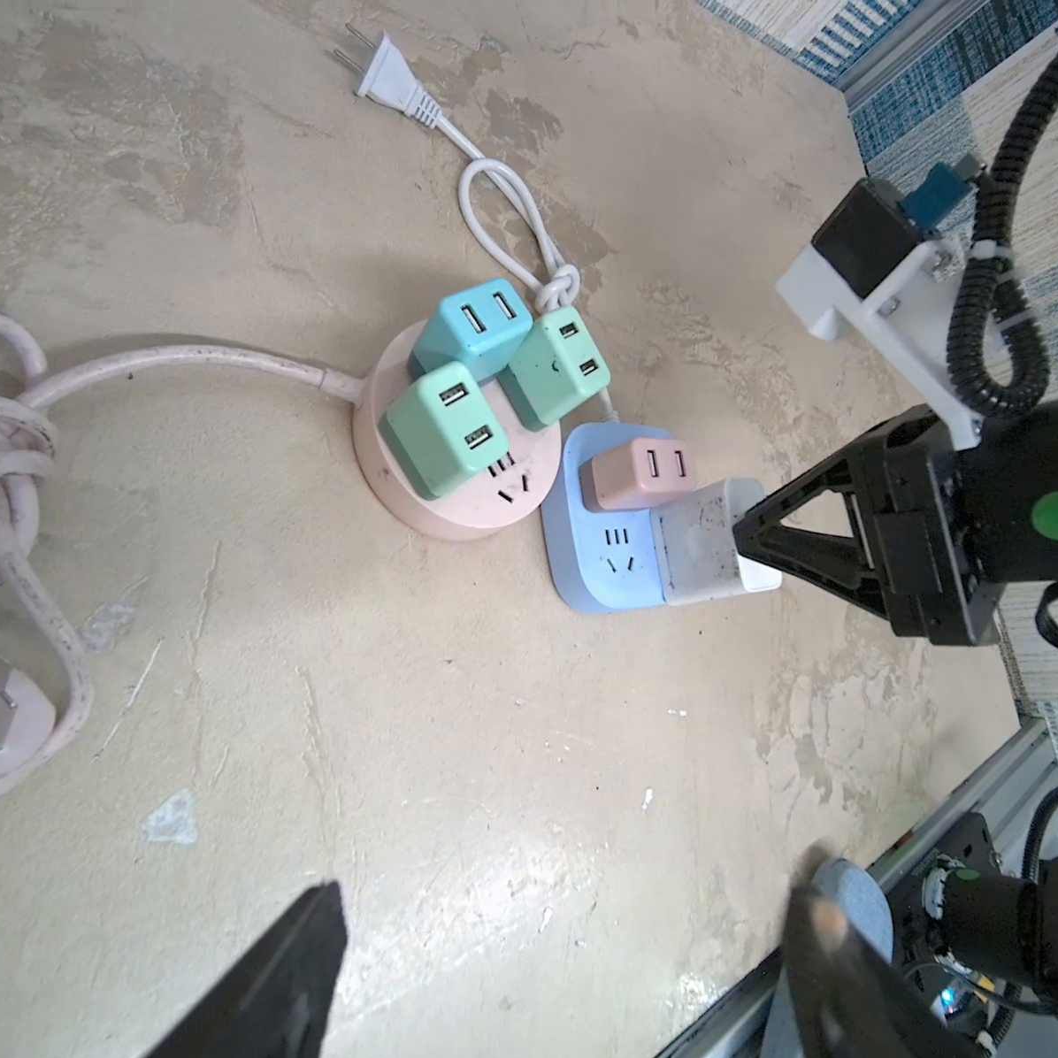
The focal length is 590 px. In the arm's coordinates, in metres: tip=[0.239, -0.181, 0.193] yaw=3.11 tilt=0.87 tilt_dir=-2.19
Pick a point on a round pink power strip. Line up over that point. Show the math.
Round pink power strip: at (463, 514)
Where the gripper would land: (309, 738)
Error right in the image ≈ 0.053 m
Error up in the image ≈ 0.091 m
Image right, in the arm's axes = (cos(yaw), sin(yaw)) = (cos(3.11), sin(3.11)) = (-1.000, 0.032)
Image up, in the arm's axes = (-sin(yaw), cos(yaw)) = (-0.032, -1.000)
Move = error right · image right + error up · image up = 0.053 · (-1.000, 0.032) + 0.091 · (-0.032, -1.000) = (-0.056, -0.089) m
New position = tip + move = (0.239, -0.181) + (-0.056, -0.089) = (0.183, -0.270) m
Distance to move = √((-0.056)² + (-0.089)²) = 0.105 m
Already lined up (within 0.02 m)? 0.105 ≥ 0.02, so no
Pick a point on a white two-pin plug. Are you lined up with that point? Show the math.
White two-pin plug: at (383, 73)
Where the gripper would land: (309, 738)
Error right in the image ≈ 0.010 m
Error up in the image ≈ 0.319 m
Image right, in the arm's axes = (cos(yaw), sin(yaw)) = (cos(3.11), sin(3.11)) = (-1.000, 0.032)
Image up, in the arm's axes = (-sin(yaw), cos(yaw)) = (-0.032, -1.000)
Move = error right · image right + error up · image up = 0.010 · (-1.000, 0.032) + 0.319 · (-0.032, -1.000) = (-0.020, -0.319) m
New position = tip + move = (0.239, -0.181) + (-0.020, -0.319) = (0.219, -0.500) m
Distance to move = √((-0.020)² + (-0.319)²) = 0.320 m
Lined up (within 0.02 m)? 0.320 ≥ 0.02, so no
